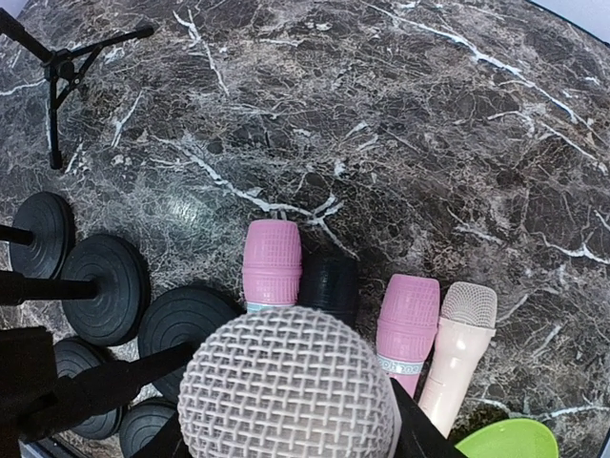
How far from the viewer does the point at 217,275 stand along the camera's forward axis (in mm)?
271

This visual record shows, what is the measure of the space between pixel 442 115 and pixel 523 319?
0.658 feet

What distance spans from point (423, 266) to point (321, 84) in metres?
0.19

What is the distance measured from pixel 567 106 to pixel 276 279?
1.189ft

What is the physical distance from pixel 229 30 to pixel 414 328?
0.34 meters

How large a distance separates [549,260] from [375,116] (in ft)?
0.70

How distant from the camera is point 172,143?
0.29 m

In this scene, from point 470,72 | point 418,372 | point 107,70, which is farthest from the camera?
point 107,70

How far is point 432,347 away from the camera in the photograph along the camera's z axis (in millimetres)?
231

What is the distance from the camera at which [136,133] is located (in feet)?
0.99

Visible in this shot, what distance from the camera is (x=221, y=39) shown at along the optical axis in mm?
311

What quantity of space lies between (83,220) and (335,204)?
0.26 metres

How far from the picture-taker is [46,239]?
27.9 cm

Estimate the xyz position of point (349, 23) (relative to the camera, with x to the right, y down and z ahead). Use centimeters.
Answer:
(5.7, -22.0, 29.8)

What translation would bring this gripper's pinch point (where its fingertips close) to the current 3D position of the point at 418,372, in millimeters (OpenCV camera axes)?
(88, 50, 114)

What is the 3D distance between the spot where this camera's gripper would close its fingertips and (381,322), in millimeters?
143

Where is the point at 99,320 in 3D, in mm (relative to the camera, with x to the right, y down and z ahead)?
(-182, 83, 257)

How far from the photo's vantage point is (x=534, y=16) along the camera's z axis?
28.1 cm

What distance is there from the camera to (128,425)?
0.789 ft

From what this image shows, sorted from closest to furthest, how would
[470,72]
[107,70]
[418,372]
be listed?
[418,372] → [470,72] → [107,70]

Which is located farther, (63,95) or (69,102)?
(69,102)

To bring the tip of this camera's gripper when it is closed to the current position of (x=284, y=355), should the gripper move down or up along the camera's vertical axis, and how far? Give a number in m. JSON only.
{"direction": "up", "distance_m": 0.029}

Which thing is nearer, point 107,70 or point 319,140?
point 319,140

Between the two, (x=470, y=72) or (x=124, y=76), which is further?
(x=124, y=76)

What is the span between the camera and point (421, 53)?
284 mm

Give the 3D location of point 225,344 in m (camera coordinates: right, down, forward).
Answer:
(-0.014, 0.023, 0.061)

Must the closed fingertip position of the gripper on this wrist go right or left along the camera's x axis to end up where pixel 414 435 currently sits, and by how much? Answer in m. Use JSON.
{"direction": "right", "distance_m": 0.023}
